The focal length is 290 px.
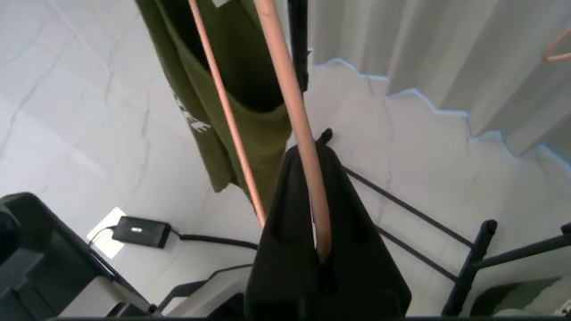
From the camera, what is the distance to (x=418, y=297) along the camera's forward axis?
0.985 m

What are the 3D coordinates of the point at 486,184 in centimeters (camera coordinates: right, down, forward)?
(82.9, 9.3, 114.7)

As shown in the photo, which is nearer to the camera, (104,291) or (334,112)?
(104,291)

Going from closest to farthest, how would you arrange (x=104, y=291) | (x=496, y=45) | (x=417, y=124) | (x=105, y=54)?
(x=104, y=291) < (x=496, y=45) < (x=417, y=124) < (x=105, y=54)

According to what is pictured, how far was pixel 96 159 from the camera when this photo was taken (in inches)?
51.62

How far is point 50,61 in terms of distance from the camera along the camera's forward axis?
64.38 inches

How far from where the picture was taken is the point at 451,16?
39.95 inches

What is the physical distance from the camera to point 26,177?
1.286 metres

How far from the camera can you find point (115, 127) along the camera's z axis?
138.5 cm

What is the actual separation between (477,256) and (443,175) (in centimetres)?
33.2

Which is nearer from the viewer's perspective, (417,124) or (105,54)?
(417,124)

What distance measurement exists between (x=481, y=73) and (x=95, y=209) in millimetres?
1657

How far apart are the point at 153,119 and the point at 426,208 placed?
4.240 feet

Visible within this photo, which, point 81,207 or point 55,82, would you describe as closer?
point 81,207

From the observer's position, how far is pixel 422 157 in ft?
4.017

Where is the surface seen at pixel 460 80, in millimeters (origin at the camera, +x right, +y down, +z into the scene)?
(726, -328, 1151)

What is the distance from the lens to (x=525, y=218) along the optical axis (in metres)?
1.072

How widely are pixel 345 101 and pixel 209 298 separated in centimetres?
103.0

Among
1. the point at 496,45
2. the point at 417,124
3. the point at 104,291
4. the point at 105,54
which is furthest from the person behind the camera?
the point at 105,54

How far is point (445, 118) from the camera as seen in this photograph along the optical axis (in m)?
1.296

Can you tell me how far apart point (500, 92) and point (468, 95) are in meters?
0.125

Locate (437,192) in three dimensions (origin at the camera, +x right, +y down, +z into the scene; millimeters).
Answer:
(629, 125, 1152)

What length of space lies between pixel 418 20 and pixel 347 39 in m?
0.369
